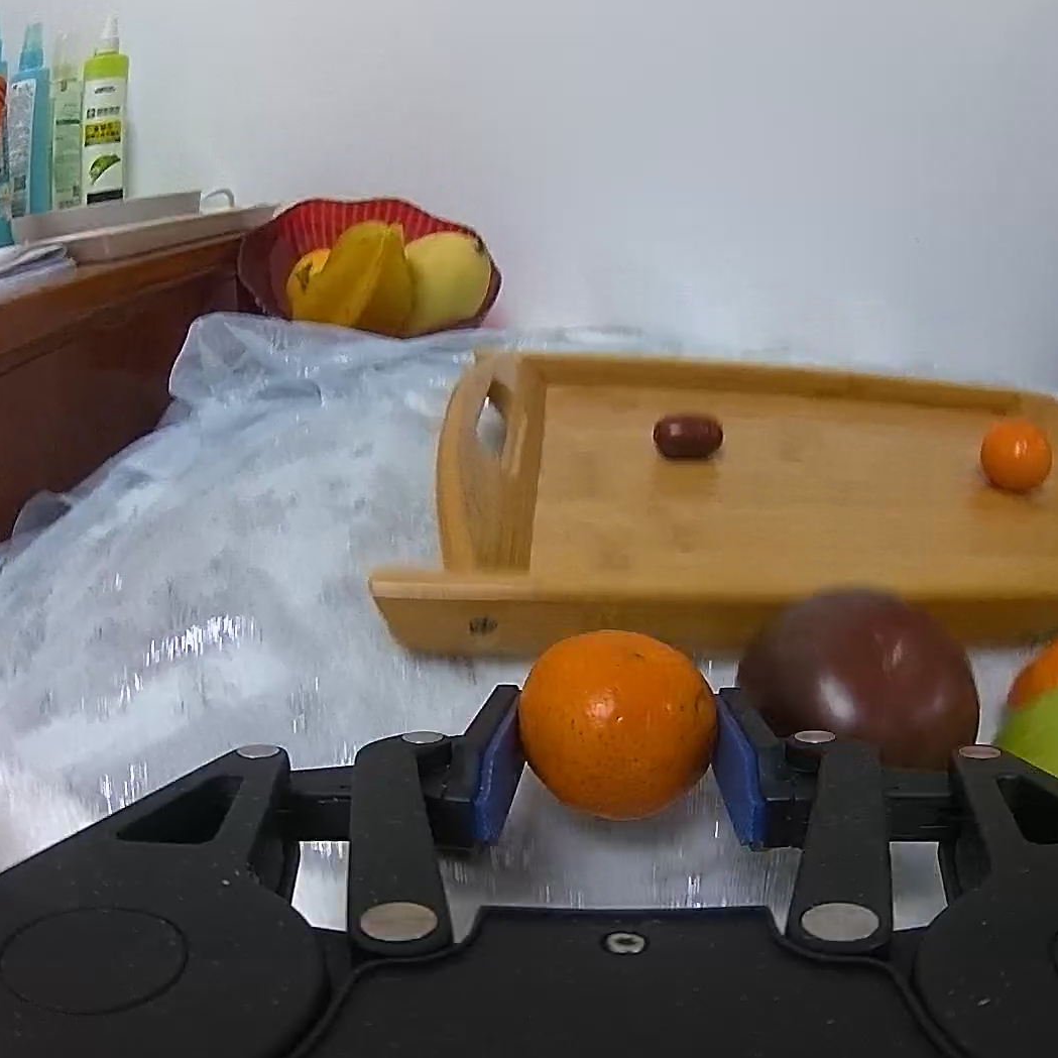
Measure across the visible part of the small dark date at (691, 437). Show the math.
Physical size ≈ 3.3 cm
Endpoints: (652, 437), (723, 437)
Size in the image = 723 − 652 = 71 px
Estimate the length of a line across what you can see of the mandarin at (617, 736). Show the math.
Physical size ≈ 3.6 cm
Endpoints: (617, 630), (617, 820)
Size in the image = 820 − 630 = 190 px
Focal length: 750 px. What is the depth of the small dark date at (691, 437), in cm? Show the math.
Distance from the camera = focal length × physical size ÷ size in the image = 750 × 3.3 ÷ 71 = 34.9 cm
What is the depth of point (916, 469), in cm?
35.3
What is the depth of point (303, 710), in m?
0.194
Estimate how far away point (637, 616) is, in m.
0.210
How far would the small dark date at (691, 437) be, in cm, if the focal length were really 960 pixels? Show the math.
Distance from the camera = focal length × physical size ÷ size in the image = 960 × 3.3 ÷ 71 = 44.6 cm
